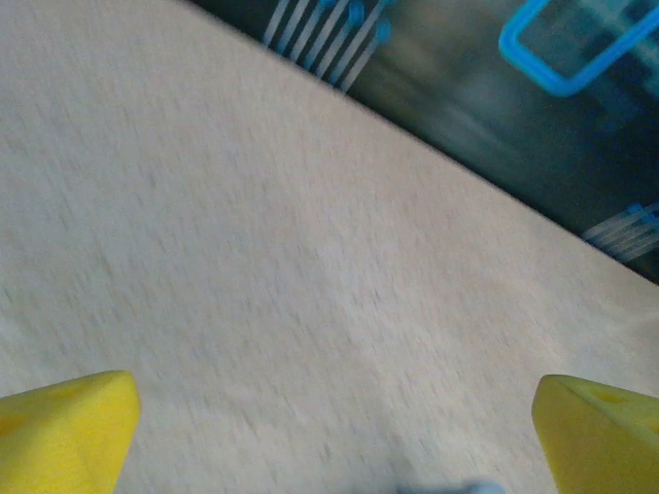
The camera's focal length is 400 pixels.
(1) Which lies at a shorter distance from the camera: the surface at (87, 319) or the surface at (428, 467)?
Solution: Looking at the surface at (87, 319) and the surface at (428, 467), the camera sits closer to the surface at (87, 319).
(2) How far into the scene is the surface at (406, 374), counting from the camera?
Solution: The distance between the lens and the surface at (406, 374) is 33.8cm.
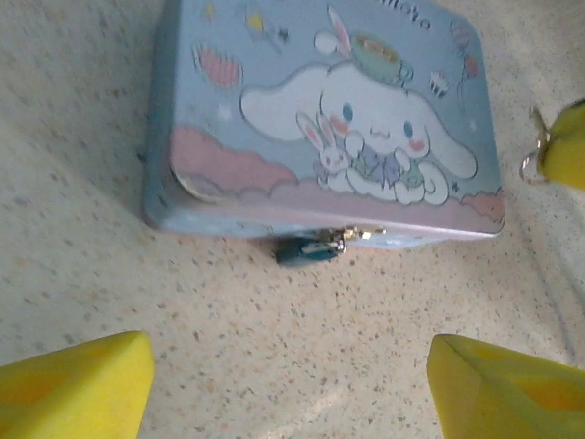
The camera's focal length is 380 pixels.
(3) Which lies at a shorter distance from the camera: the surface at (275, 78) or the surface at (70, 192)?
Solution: Looking at the surface at (275, 78) and the surface at (70, 192), the camera sits closer to the surface at (275, 78).
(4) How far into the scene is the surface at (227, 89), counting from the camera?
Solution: The distance between the lens and the surface at (227, 89) is 13.3cm.
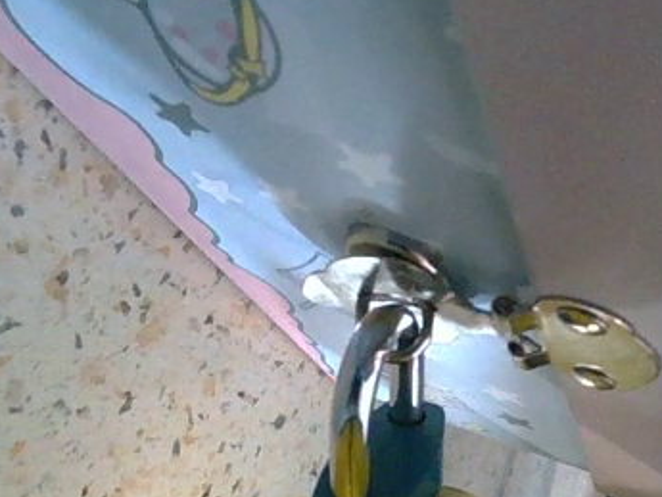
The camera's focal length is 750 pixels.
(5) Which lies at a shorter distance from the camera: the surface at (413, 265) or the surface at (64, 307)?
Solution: Looking at the surface at (413, 265) and the surface at (64, 307), the camera sits closer to the surface at (413, 265).
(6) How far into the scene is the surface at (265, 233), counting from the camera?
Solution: The distance between the lens and the surface at (265, 233) is 9.8cm.
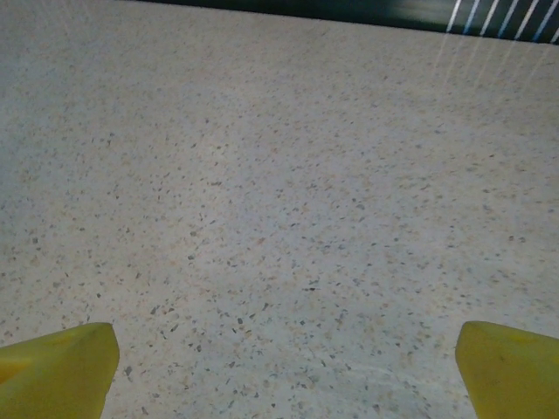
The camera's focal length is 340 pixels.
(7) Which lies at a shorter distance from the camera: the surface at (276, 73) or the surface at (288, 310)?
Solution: Looking at the surface at (276, 73) and the surface at (288, 310), the camera sits closer to the surface at (288, 310).
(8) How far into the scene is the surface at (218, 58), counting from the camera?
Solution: The distance between the lens and the surface at (218, 58) is 35.5cm.
